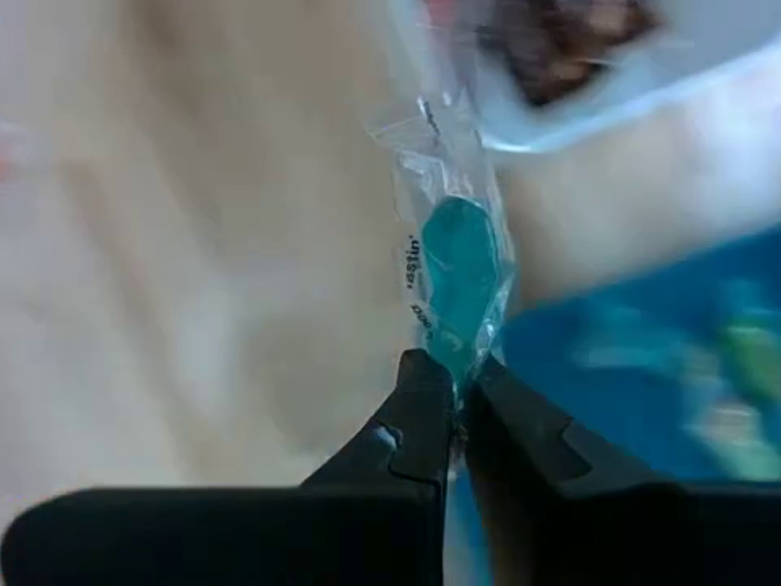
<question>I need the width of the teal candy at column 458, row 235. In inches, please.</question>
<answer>0.5 inches.</answer>
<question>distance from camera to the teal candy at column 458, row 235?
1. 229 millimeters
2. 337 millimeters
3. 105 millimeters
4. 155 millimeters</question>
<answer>3</answer>
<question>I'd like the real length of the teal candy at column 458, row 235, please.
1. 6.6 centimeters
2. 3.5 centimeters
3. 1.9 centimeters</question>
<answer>2</answer>
